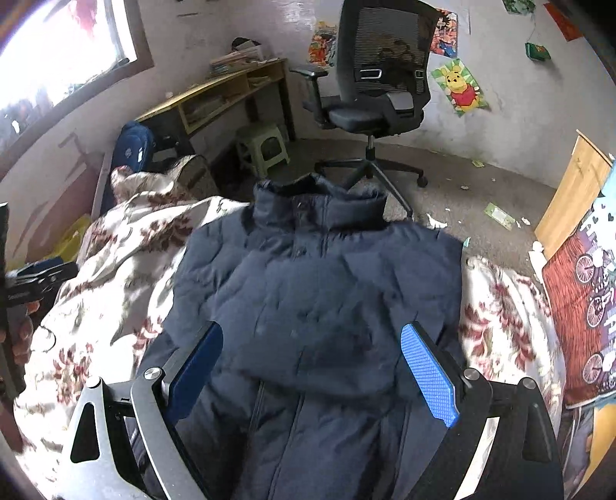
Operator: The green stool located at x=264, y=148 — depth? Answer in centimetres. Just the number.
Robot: 139.3
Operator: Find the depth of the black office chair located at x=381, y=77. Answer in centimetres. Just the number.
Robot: 63.1
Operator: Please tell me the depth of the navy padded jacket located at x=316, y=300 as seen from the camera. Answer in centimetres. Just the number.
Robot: 30.9
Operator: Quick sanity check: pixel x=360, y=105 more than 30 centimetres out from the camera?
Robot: yes
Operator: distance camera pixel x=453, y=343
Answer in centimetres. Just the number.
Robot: 27.2
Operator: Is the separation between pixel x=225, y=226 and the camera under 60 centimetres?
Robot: yes
